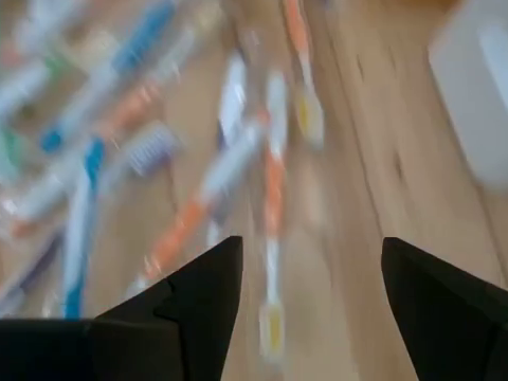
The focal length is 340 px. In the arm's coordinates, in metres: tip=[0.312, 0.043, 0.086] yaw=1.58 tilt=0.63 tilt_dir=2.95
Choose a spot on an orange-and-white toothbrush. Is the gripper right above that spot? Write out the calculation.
Orange-and-white toothbrush: at (272, 312)
Spot straight below the gripper: (274, 265)
Offset right in the image ≈ 0.000 m
Offset up in the image ≈ -0.027 m
Image right, in the arm's axes = (cos(yaw), sin(yaw)) = (cos(1.58), sin(1.58)) = (-0.009, 1.000)
Image up, in the arm's axes = (-sin(yaw), cos(yaw)) = (-1.000, -0.009)
Move = offset right × image right + offset up × image up = 0.000 × (-0.009, 1.000) + (-0.027) × (-1.000, -0.009) = (0.027, 0.000) m
New position = tip + move = (0.312, 0.043) + (0.027, 0.000) = (0.339, 0.043) m
Length of the move = √(0.027² + 0.000²) = 0.027 m
Lined up (within 0.02 m)? 0.027 ≥ 0.02, so no
